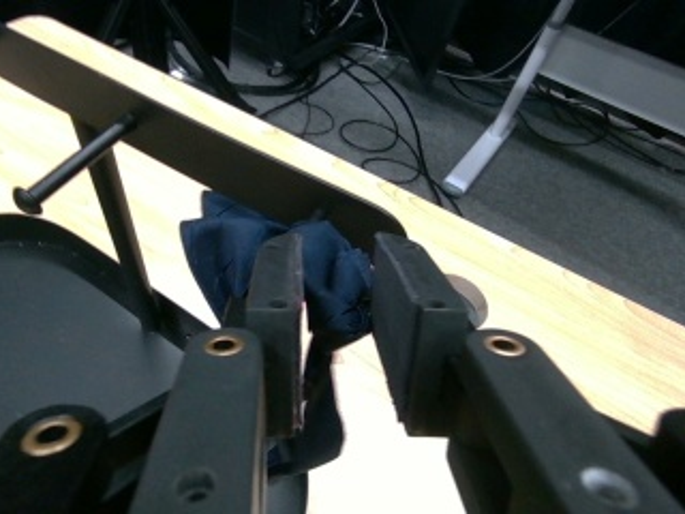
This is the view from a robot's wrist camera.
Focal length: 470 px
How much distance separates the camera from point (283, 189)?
5.1 inches.
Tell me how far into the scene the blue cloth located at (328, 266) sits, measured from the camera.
4.3 inches.
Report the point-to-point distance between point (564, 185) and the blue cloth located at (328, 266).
63.0 inches.
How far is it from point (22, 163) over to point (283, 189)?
13.4 inches.
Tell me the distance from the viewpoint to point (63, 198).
13.5 inches.
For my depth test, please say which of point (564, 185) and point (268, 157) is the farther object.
Point (564, 185).
